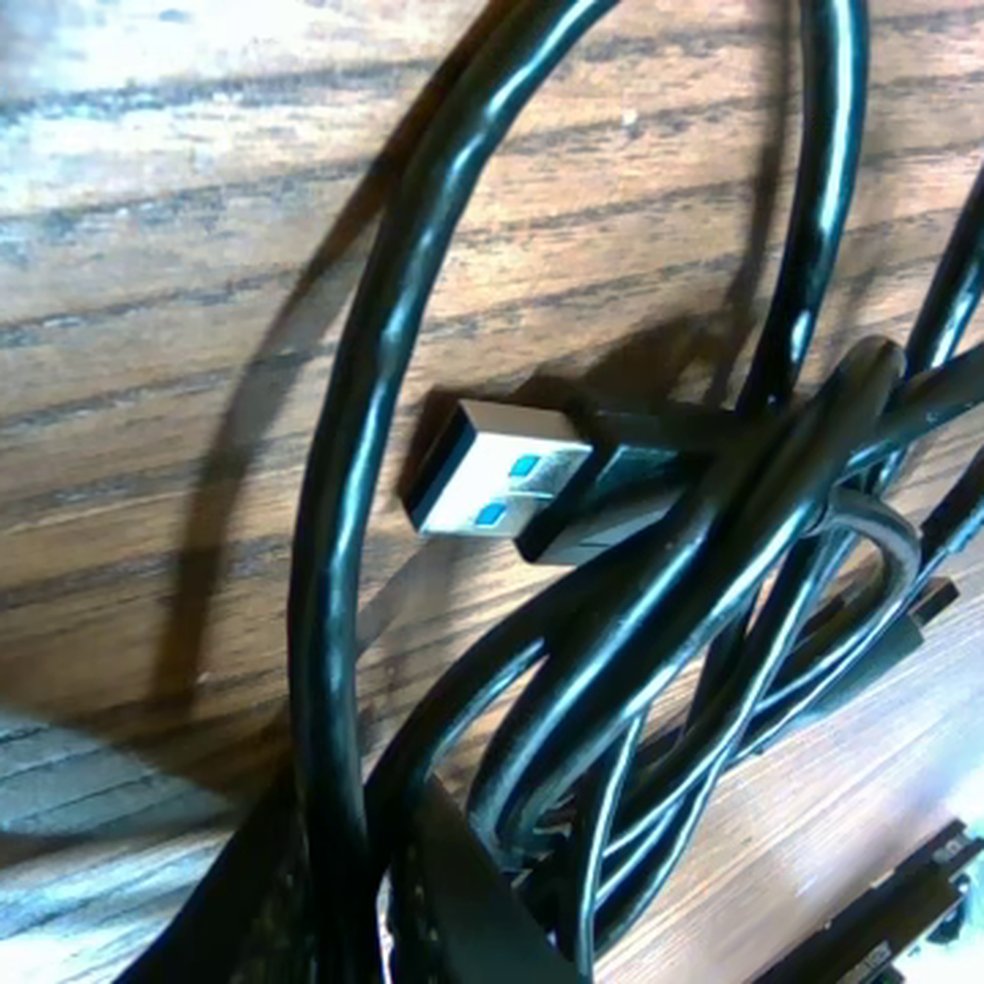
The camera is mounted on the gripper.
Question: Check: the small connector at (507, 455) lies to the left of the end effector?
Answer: No

